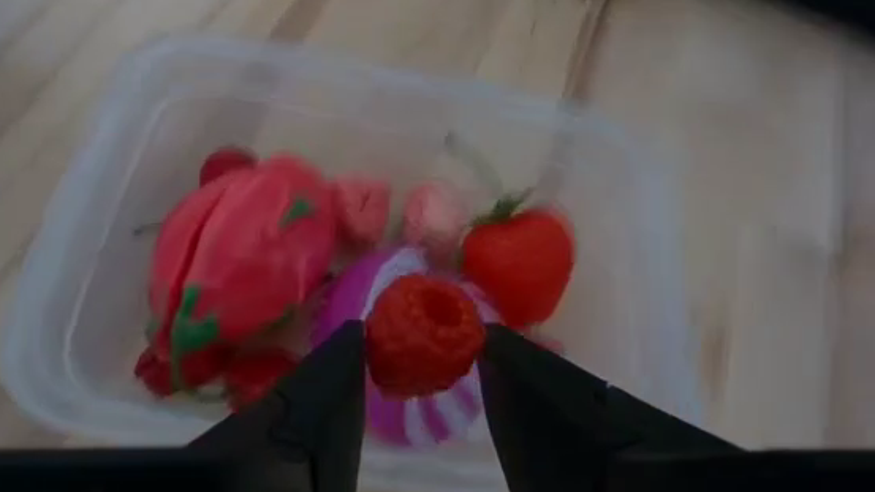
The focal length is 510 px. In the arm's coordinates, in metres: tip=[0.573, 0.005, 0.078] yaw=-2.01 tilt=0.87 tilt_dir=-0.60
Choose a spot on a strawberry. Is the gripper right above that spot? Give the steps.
Strawberry: pixel (423, 321)
Where the gripper would land: (423, 350)
Gap right in the image ≈ -0.005 m
Gap up in the image ≈ 0.000 m
Image right, in the arm's axes = (cos(yaw), sin(yaw)) = (cos(-2.01), sin(-2.01)) = (-0.425, -0.905)
Image up, in the arm's axes = (-sin(yaw), cos(yaw)) = (0.905, -0.425)
Move = gap right · image right + gap up · image up = -0.005 · (-0.425, -0.905) + 0.000 · (0.905, -0.425) = (0.002, 0.005) m
Target = tip + move = (0.573, 0.005) + (0.002, 0.005) = (0.575, 0.010) m
Distance to move = √(0.002² + 0.005²) = 0.005 m
Lined up (within 0.02 m)? 0.005 < 0.02, so yes
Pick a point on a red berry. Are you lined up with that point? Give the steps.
Red berry: pixel (230, 154)
Where the gripper would land: (423, 350)
Gap right in the image ≈ -0.054 m
Gap up in the image ≈ 0.084 m
Image right, in the arm's axes = (cos(yaw), sin(yaw)) = (cos(-2.01), sin(-2.01)) = (-0.425, -0.905)
Image up, in the arm's axes = (-sin(yaw), cos(yaw)) = (0.905, -0.425)
Move = gap right · image right + gap up · image up = -0.054 · (-0.425, -0.905) + 0.084 · (0.905, -0.425) = (0.099, 0.013) m
Target = tip + move = (0.573, 0.005) + (0.099, 0.013) = (0.672, 0.018) m
Distance to move = √(0.099² + 0.013²) = 0.100 m
Lined up (within 0.02 m)? 0.100 ≥ 0.02, so no
